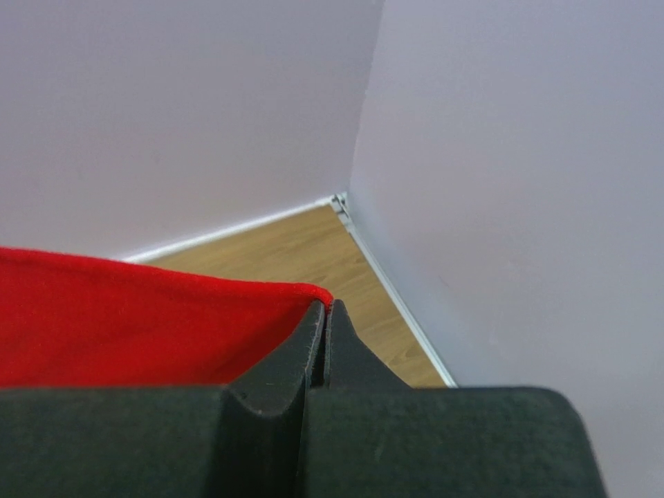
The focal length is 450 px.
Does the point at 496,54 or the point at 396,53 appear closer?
the point at 496,54

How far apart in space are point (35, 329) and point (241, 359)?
94 mm

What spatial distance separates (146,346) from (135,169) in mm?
452

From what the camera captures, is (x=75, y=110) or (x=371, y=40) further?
(x=371, y=40)

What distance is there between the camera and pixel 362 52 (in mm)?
584

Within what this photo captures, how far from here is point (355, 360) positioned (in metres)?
0.09

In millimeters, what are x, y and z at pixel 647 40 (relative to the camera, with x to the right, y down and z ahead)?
(221, -146, 308)

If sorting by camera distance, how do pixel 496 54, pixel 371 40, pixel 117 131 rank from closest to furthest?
pixel 496 54 < pixel 117 131 < pixel 371 40

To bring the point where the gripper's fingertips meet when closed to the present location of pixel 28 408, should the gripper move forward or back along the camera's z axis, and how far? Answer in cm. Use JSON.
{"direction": "back", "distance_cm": 11.6}

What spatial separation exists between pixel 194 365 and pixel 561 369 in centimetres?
43.6

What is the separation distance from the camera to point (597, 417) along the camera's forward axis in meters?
0.46

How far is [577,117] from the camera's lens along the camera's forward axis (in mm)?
372

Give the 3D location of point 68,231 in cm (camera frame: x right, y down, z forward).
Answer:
(-35.0, -2.3, 60.4)

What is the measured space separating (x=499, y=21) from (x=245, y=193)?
1.383ft

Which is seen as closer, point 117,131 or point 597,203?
point 597,203

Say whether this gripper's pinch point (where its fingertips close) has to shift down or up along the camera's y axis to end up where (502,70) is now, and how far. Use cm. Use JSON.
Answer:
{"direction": "up", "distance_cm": 19.1}

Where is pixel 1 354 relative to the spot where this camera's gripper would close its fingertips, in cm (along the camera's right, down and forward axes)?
(-14.4, 2.5, 4.9)

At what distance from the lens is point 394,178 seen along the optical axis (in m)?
0.65

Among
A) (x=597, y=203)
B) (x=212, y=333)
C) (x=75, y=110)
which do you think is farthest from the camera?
(x=75, y=110)

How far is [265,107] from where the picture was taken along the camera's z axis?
586mm

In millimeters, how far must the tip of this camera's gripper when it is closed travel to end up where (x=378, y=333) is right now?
509

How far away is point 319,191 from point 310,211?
3.6 centimetres

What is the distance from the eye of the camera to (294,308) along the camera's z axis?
15.6cm

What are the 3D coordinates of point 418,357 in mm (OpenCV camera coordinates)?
(122, 153, 628)

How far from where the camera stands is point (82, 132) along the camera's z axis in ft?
1.67

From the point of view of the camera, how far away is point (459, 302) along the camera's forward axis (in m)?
0.61

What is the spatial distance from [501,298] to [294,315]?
0.43 m
